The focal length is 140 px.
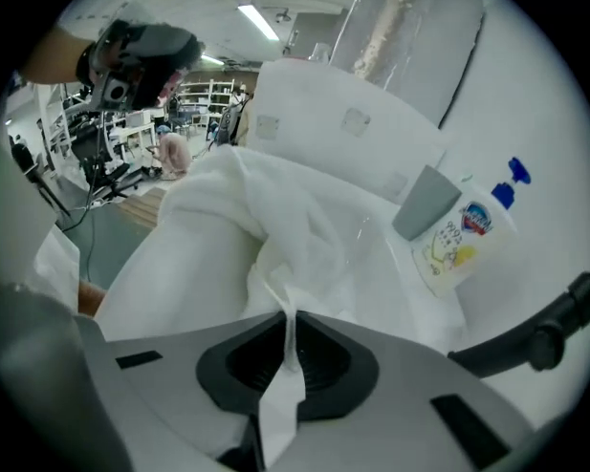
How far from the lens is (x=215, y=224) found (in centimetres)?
13.4

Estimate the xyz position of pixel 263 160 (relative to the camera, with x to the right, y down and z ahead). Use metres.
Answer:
(-0.033, -0.079, 0.140)

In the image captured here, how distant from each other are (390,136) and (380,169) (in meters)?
0.089

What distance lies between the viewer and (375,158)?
314mm

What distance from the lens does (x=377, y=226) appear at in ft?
0.771

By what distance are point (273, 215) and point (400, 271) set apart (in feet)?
0.617

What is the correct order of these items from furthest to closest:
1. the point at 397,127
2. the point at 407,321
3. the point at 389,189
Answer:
the point at 389,189 → the point at 397,127 → the point at 407,321

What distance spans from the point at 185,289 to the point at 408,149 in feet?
1.618

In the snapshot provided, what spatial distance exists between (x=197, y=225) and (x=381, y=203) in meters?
0.353

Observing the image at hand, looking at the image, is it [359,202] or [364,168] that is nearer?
[359,202]

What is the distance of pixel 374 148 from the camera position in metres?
0.300

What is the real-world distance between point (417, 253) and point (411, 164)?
0.267 meters

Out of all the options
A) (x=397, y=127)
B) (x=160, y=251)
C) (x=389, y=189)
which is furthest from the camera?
(x=389, y=189)

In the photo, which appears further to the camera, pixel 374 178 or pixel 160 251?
pixel 374 178

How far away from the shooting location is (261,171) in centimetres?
13.6

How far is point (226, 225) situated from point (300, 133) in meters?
0.311

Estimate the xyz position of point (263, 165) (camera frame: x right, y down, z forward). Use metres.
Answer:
(-0.032, -0.073, 0.138)

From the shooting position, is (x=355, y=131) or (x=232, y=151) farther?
(x=355, y=131)

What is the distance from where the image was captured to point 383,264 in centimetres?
18.4

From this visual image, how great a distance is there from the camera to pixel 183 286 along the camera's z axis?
0.302ft

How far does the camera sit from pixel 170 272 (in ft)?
0.322

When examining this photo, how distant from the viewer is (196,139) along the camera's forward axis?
2.801 m

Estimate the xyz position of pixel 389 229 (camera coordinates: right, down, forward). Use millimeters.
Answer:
(175, -12, 238)
